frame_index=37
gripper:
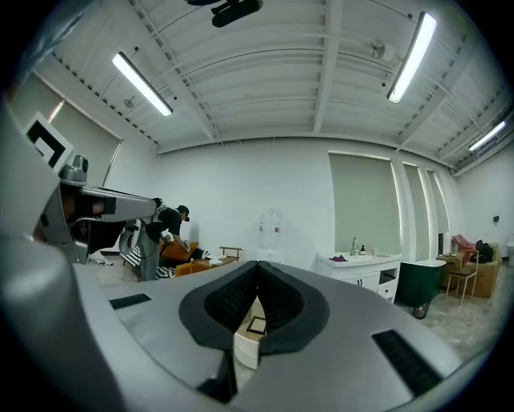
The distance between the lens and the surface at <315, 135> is 5.9 ft.
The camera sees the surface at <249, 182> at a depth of 6.5 ft.
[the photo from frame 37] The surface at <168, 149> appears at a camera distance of 8.3 ft.
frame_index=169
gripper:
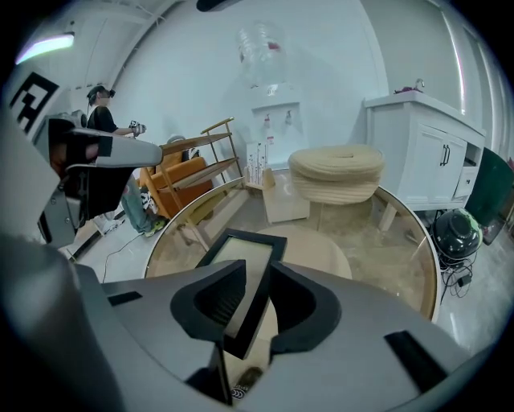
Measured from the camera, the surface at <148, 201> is 2.9 ft away.
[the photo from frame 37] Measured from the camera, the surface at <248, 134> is 6.7 ft away.
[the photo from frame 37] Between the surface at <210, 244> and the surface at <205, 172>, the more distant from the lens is the surface at <205, 172>.
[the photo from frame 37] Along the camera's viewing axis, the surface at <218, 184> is 6.9 ft out.
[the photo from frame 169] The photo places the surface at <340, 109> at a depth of 2.1 ft.
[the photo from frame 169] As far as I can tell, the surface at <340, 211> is 2.7 ft from the camera.
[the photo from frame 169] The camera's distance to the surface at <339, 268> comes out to 1.1 ft.
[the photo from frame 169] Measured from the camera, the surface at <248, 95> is 1.6 ft away.
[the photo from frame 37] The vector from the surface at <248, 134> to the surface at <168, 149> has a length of 7.1 ft.
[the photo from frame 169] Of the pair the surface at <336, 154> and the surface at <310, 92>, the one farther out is the surface at <310, 92>.
